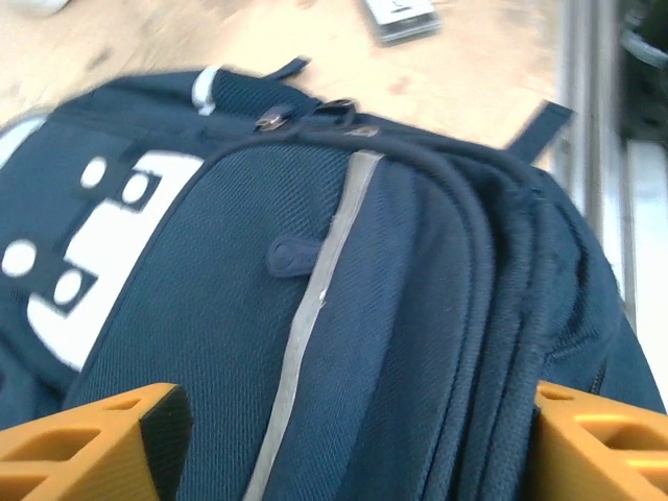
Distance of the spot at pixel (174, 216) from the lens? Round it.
The distance between the lens and the spot at pixel (174, 216) is 17 centimetres.
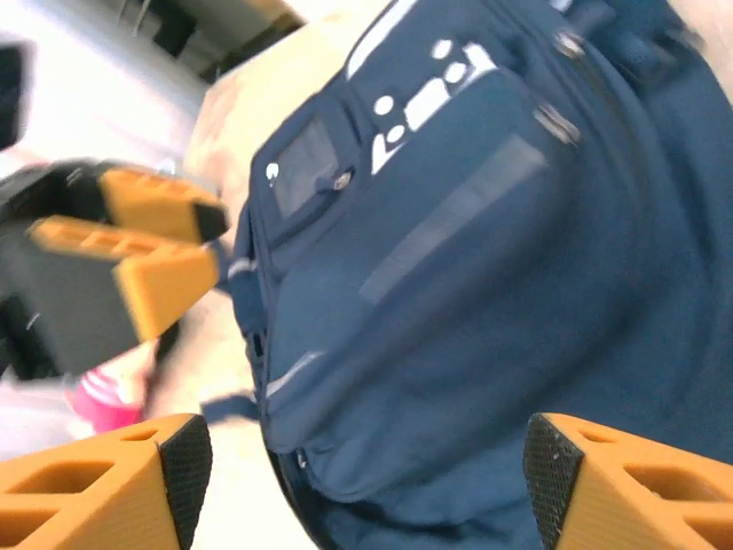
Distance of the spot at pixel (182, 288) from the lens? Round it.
The distance between the lens and the spot at pixel (182, 288) is 18 centimetres.
